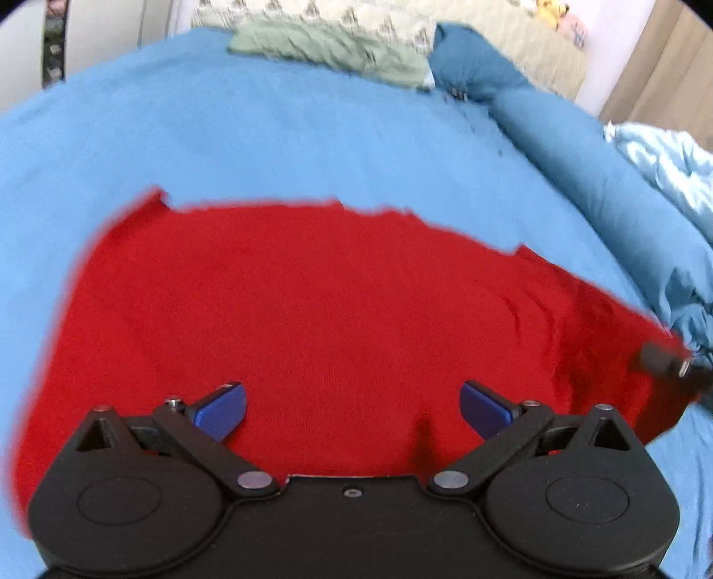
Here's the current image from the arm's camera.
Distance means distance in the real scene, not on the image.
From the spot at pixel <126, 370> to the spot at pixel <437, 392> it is 0.186 m.
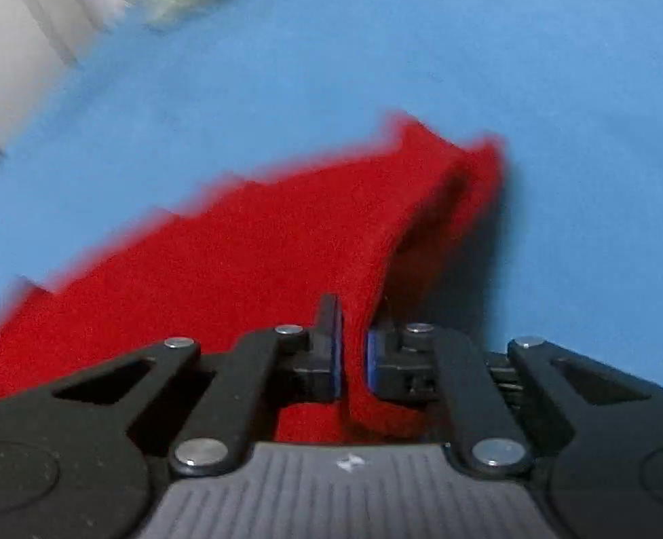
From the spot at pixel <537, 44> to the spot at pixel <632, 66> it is 0.104 m.
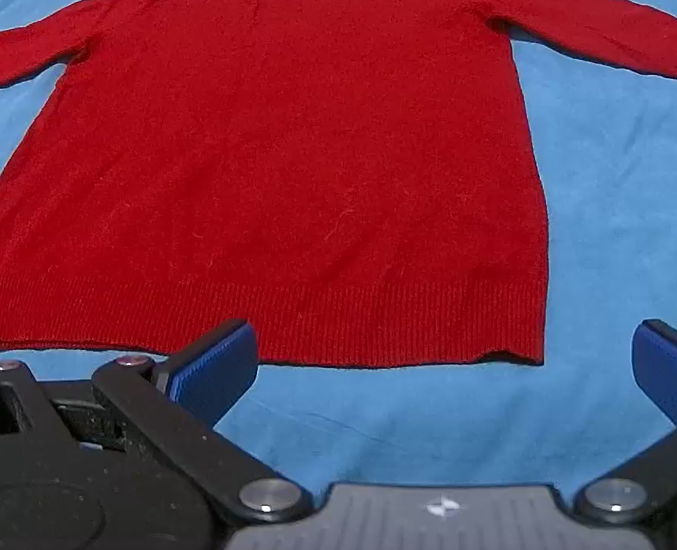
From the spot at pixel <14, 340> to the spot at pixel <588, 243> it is 0.431 m.
